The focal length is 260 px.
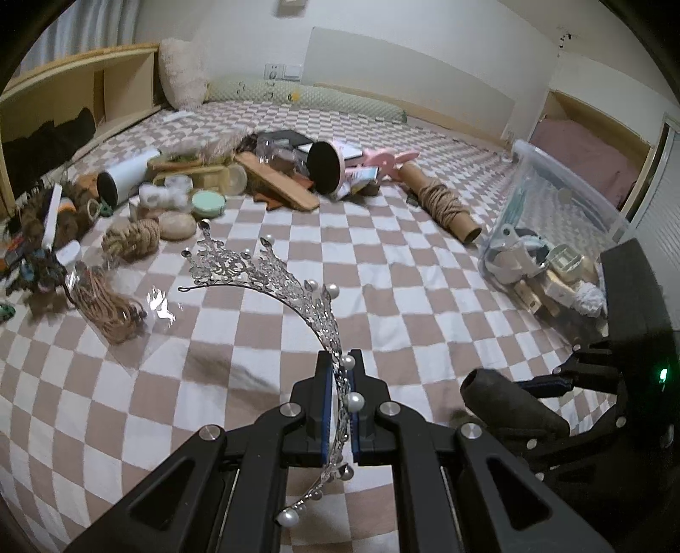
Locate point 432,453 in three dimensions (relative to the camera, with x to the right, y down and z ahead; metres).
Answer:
(0.026, 0.044, 0.057)

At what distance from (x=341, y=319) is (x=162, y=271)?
0.200m

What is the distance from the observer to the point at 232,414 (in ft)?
0.523

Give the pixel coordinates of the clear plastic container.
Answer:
(565, 204)

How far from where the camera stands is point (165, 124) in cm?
54.6

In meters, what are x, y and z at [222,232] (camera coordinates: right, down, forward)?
(-0.149, -0.077, 0.311)

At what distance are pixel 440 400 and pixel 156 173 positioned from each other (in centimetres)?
50.4

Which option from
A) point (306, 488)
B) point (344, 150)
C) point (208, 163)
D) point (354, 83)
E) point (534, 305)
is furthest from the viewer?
point (354, 83)

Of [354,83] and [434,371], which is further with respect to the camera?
[354,83]

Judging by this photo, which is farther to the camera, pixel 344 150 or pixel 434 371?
pixel 344 150

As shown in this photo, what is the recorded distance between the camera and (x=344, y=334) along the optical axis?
0.756 ft

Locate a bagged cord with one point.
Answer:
(109, 304)

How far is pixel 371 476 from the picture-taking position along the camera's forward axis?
0.478 feet

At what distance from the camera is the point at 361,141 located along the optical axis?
2.203 ft

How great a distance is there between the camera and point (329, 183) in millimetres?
396

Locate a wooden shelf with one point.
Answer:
[64, 111]

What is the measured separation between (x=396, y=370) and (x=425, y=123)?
1.331 meters

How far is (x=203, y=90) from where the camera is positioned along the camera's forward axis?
28.31 inches

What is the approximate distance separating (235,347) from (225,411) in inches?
2.21

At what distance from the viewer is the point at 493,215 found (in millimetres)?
520
